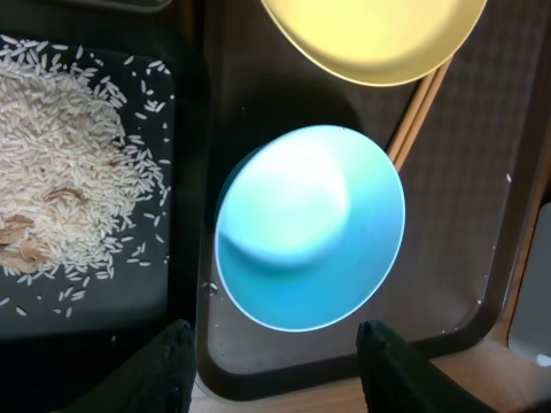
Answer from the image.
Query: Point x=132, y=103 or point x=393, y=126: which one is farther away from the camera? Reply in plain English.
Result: My answer is point x=393, y=126.
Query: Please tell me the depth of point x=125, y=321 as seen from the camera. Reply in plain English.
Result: Roughly 22.5 cm from the viewpoint.
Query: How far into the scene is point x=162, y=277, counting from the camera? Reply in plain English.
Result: That's 22.8 cm.
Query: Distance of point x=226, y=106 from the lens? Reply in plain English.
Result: Approximately 21.8 cm.
